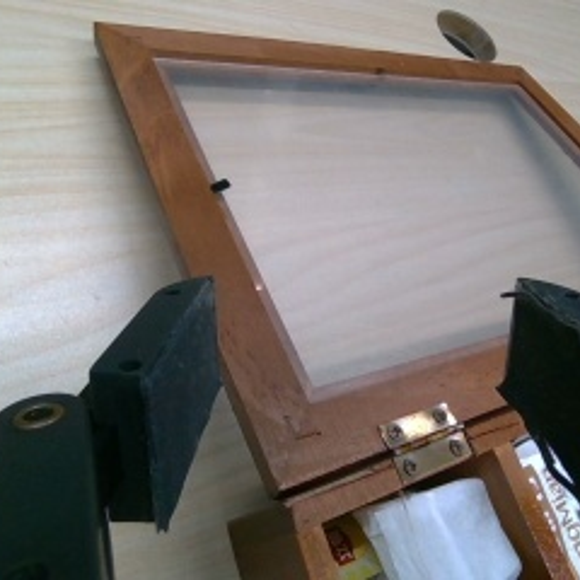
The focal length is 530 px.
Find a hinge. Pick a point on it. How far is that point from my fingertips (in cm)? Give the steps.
Where the fingertips would meet: at (366, 325), depth: about 11.4 cm
Hinge: at (426, 441), depth: about 13.6 cm
Forward = object depth - fingertip depth = 13.6 - 11.4 = 2.2 cm
Right of the fingertips: about 1.8 cm
Down from the fingertips: about 3.2 cm
Distance = sqrt(forward^2 + right^2 + down^2) = sqrt(2.2^2 + 1.8^2 + 3.2^2) = 4.3 cm
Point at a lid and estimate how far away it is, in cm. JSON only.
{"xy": [383, 182], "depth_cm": 25.4}
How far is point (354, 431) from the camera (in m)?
0.132
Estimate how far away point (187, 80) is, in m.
0.225
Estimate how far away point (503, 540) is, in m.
0.138
